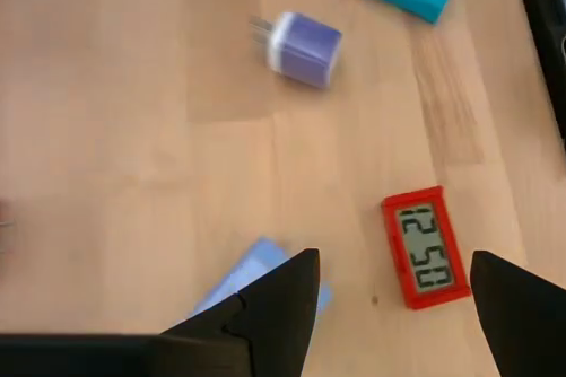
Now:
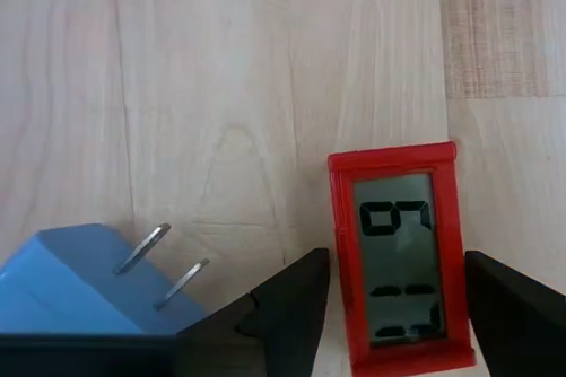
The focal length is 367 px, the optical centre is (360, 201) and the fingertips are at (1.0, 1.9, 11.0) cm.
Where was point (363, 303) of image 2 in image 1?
[411, 269]
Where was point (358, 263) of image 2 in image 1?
[405, 250]
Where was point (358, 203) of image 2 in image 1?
[400, 220]
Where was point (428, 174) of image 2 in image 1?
[431, 203]
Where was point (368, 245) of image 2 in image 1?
[408, 241]
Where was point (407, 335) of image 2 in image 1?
[435, 285]
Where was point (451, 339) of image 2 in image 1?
[457, 285]
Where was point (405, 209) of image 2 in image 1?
[423, 221]
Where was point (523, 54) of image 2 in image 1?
[469, 145]
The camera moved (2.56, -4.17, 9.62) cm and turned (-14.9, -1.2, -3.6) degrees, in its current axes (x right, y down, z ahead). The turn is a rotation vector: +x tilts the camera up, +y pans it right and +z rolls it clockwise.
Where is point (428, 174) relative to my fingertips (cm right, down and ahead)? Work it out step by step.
Match in image 1: (431, 203)
Lens distortion: small
Corrected for the turn = (431, 203) rotated by (14.9, 1.2, 3.6) degrees = (444, 110)
Disparity in y = 110 - 174 = -64 px
Pixels from centre = 110 - 201 = -91 px
Depth = (focal length * move down - pixels from centre * move ahead) / disparity = (367 * (-4.17) - (-91) * 9.62) / (-64) = (-1530.39 - (-875.42)) / (-64) = -654.97 / (-64) = 10.2 cm
Right of the camera = (x - centre x) * depth / focal length = (428 - 360) * 10.2 / 367 = 1.9 cm
Down from the camera = (y - centre y) * depth / focal length = (174 - 201) * 10.2 / 367 = -0.8 cm
Offset = (right, down, depth) - fingertips = (1.9, -0.8, 10.2) - (1.0, 1.9, 11.0) = (0.9, -2.7, -0.8) cm
Between the fingers? no
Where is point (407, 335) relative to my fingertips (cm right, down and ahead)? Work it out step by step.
Match in image 1: (435, 285)
Lens distortion: small
Corrected for the turn = (435, 285) rotated by (14.9, 1.2, 3.6) degrees = (439, 193)
Disparity in y = 193 - 335 = -142 px
Pixels from centre = 193 - 201 = -8 px
Depth = (focal length * move down - pixels from centre * move ahead) / disparity = (367 * (-4.17) - (-8) * 9.62) / (-142) = (-1530.39 - (-76.96)) / (-142) = -1453.43 / (-142) = 10.2 cm
Right of the camera = (x - centre x) * depth / focal length = (407 - 360) * 10.2 / 367 = 1.3 cm
Down from the camera = (y - centre y) * depth / focal length = (335 - 201) * 10.2 / 367 = 3.7 cm
Offset = (right, down, depth) - fingertips = (1.3, 3.7, 10.2) - (1.0, 1.9, 11.0) = (0.3, 1.8, -0.8) cm
Between the fingers? maybe
